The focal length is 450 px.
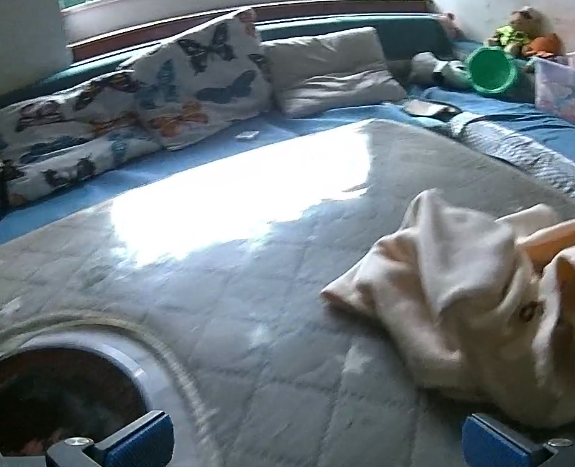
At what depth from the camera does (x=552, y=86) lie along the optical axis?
159.5 cm

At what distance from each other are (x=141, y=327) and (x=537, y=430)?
28.7 centimetres

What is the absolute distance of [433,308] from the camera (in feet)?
0.796

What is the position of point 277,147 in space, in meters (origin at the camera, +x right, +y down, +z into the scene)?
(-0.015, -0.121, 0.619)

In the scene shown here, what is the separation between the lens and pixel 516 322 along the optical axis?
22.5 centimetres

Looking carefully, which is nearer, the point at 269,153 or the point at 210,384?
the point at 210,384

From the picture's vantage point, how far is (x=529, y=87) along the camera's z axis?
1753 millimetres

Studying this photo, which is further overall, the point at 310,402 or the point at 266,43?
the point at 266,43

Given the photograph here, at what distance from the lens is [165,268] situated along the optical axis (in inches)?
15.47

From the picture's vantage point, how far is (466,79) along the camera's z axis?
75.72 inches

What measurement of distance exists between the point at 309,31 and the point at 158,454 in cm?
215.2

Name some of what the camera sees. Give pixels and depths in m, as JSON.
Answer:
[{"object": "cream garment", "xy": [493, 305], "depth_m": 0.230}, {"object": "quilted table", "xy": [208, 317], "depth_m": 0.328}]

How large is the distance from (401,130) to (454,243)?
411mm

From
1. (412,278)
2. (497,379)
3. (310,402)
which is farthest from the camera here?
(412,278)

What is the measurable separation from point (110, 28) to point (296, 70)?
1.148 metres

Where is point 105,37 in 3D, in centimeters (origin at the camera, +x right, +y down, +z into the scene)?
(-88.2, -97.6, 190.3)

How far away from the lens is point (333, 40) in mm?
1918

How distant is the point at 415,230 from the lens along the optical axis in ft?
0.997
